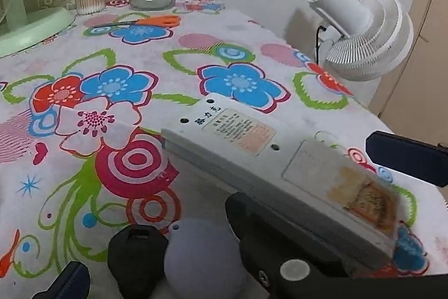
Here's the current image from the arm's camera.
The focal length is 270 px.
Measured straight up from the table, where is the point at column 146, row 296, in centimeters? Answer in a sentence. The point at column 146, row 296 is 0.0 centimetres above the table.
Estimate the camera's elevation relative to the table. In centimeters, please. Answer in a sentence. The lens's height over the table is 12.4 centimetres.
